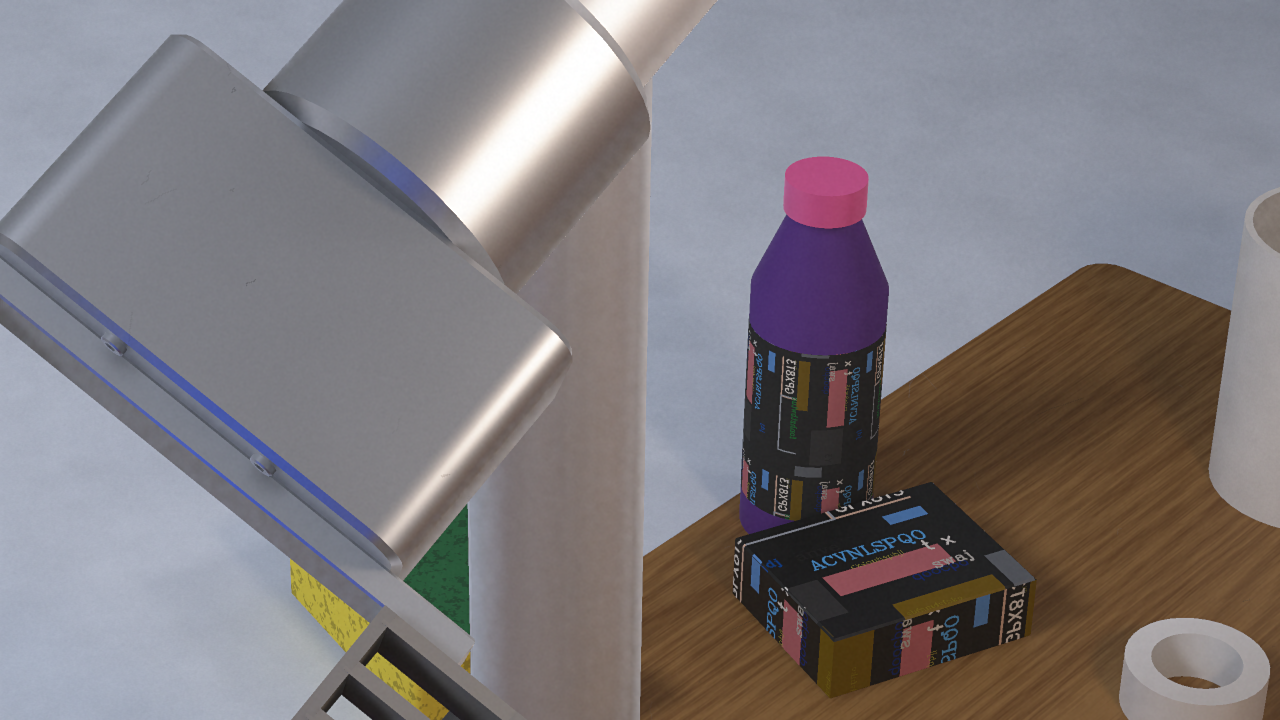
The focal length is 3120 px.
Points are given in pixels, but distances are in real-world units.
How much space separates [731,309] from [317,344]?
78.2 centimetres

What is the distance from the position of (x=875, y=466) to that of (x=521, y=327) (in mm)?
631

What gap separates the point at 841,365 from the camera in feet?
3.706

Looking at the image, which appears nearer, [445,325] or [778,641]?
[445,325]

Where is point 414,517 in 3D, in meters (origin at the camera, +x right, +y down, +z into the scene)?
(-0.040, 0.028, 0.547)

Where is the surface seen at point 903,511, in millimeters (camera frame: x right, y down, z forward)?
(97, 56, 1152)

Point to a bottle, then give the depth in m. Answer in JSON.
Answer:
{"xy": [814, 353], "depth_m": 1.126}

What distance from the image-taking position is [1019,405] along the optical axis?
1.265m

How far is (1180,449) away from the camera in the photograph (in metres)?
1.240

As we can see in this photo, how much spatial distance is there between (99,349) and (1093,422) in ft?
2.474

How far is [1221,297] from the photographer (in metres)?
1.345

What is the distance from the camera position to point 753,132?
146.6 cm

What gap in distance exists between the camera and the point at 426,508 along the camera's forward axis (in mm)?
548

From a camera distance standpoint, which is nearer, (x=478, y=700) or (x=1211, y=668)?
(x=478, y=700)

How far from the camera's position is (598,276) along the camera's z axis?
0.771m

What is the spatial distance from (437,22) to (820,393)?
0.586 m

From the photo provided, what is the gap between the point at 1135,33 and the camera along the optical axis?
156.8 centimetres
